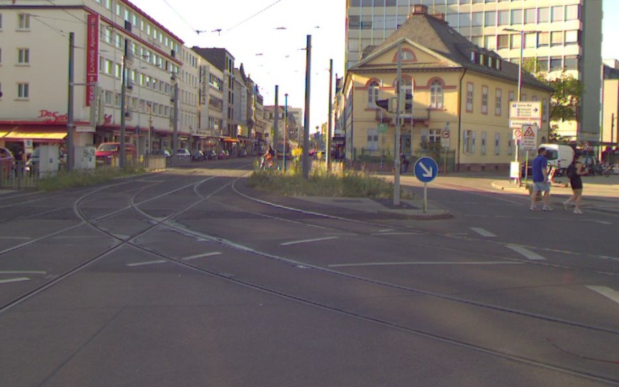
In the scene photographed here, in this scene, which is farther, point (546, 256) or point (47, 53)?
point (47, 53)

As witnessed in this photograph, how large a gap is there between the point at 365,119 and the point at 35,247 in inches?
2184

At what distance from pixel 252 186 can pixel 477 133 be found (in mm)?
41991

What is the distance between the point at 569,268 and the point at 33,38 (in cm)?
5593

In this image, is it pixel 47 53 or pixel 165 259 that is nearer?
pixel 165 259

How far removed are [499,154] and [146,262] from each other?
6450 centimetres

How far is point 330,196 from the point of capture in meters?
22.1

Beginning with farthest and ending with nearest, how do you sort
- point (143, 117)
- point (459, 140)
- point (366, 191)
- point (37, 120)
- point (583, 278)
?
point (143, 117), point (459, 140), point (37, 120), point (366, 191), point (583, 278)

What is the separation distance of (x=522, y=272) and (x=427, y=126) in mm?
54697

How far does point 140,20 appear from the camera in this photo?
7472 centimetres

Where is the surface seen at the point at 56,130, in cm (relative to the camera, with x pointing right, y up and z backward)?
(-2063, 493, -5588)

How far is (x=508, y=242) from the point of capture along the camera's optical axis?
1225cm

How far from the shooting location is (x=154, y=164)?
43723 millimetres

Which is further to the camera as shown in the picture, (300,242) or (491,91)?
(491,91)

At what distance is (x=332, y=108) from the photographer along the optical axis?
1541 inches

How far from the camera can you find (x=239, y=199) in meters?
20.7

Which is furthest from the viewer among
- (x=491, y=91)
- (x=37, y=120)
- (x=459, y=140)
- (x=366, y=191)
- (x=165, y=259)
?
(x=491, y=91)

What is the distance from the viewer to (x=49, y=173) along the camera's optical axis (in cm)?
2846

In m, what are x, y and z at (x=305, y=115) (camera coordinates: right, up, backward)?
(-0.18, 3.32, -31.16)

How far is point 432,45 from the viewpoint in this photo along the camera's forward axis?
64307mm

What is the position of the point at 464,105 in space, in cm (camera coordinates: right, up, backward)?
(1356, 746, -6278)

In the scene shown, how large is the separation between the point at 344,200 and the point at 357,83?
45350 mm

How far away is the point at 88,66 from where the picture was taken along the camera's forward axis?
57.5 metres
